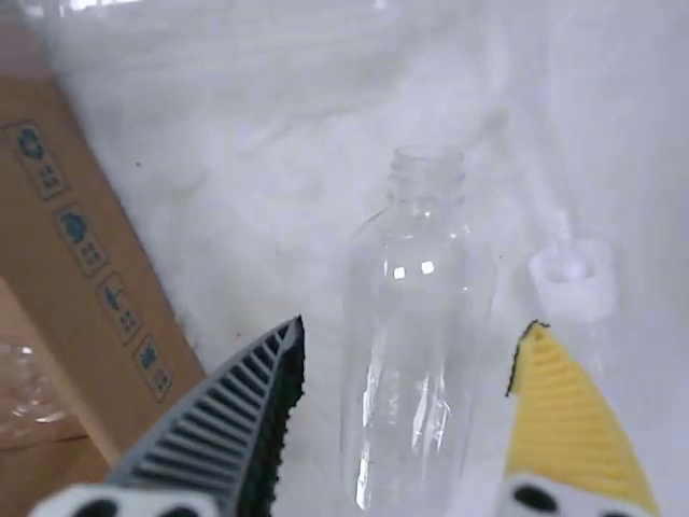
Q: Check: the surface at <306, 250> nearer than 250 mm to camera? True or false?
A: true
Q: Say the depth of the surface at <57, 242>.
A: 123 mm
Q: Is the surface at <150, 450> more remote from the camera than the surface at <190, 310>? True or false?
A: false
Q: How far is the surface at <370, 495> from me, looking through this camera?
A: 211 mm
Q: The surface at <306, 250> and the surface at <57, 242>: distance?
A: 72 mm
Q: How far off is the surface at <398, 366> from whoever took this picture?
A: 181 mm
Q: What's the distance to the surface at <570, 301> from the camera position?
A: 162 mm
